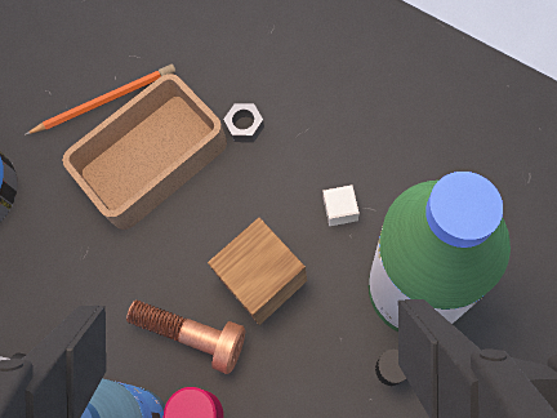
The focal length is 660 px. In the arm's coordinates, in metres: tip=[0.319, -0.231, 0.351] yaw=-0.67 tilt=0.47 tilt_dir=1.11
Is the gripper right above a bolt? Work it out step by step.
Bolt: at (192, 333)
Where the gripper would land: (299, 394)
Error right in the picture ≈ -0.066 m
Error up in the picture ≈ 0.036 m
Picture right, in the arm's axes = (cos(yaw), sin(yaw)) = (cos(-0.67), sin(-0.67)) = (0.784, -0.621)
Picture up, in the arm's axes = (-sin(yaw), cos(yaw)) = (0.621, 0.784)
Move = error right × picture right + error up × picture up = -0.066 × (0.784, -0.621) + 0.036 × (0.621, 0.784) = (-0.029, 0.069) m
New position = tip + move = (0.319, -0.231) + (-0.029, 0.069) = (0.290, -0.162) m
Length of the move = √((-0.029)² + 0.069²) = 0.075 m
Lined up (within 0.02 m)? 0.075 ≥ 0.02, so no
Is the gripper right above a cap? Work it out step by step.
Cap: at (390, 368)
Where the gripper would land: (299, 394)
Error right in the picture ≈ 0.055 m
Error up in the picture ≈ 0.012 m
Picture right, in the arm's axes = (cos(yaw), sin(yaw)) = (cos(-0.67), sin(-0.67)) = (0.784, -0.621)
Picture up, in the arm's axes = (-sin(yaw), cos(yaw)) = (0.621, 0.784)
Move = error right × picture right + error up × picture up = 0.055 × (0.784, -0.621) + 0.012 × (0.621, 0.784) = (0.051, -0.025) m
New position = tip + move = (0.319, -0.231) + (0.051, -0.025) = (0.370, -0.256) m
Length of the move = √(0.051² + (-0.025)²) = 0.057 m
Lined up (within 0.02 m)? 0.057 ≥ 0.02, so no
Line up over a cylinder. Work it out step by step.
Cylinder: at (194, 410)
Where the gripper would land: (299, 394)
Error right in the picture ≈ -0.062 m
Error up in the picture ≈ -0.009 m
Picture right, in the arm's axes = (cos(yaw), sin(yaw)) = (cos(-0.67), sin(-0.67)) = (0.784, -0.621)
Picture up, in the arm's axes = (-sin(yaw), cos(yaw)) = (0.621, 0.784)
Move = error right × picture right + error up × picture up = -0.062 × (0.784, -0.621) + (-0.009) × (0.621, 0.784) = (-0.054, 0.031) m
New position = tip + move = (0.319, -0.231) + (-0.054, 0.031) = (0.265, -0.200) m
Length of the move = √((-0.054)² + 0.031²) = 0.062 m
Lined up before the move (within 0.02 m)? 0.062 ≥ 0.02, so no
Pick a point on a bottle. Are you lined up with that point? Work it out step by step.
Bottle: at (440, 247)
Where the gripper would land: (299, 394)
Error right in the picture ≈ 0.071 m
Error up in the picture ≈ 0.052 m
Picture right, in the arm's axes = (cos(yaw), sin(yaw)) = (cos(-0.67), sin(-0.67)) = (0.784, -0.621)
Picture up, in the arm's axes = (-sin(yaw), cos(yaw)) = (0.621, 0.784)
Move = error right × picture right + error up × picture up = 0.071 × (0.784, -0.621) + 0.052 × (0.621, 0.784) = (0.088, -0.003) m
New position = tip + move = (0.319, -0.231) + (0.088, -0.003) = (0.407, -0.234) m
Length of the move = √(0.088² + (-0.003)²) = 0.088 m
Lined up (within 0.02 m)? 0.088 ≥ 0.02, so no
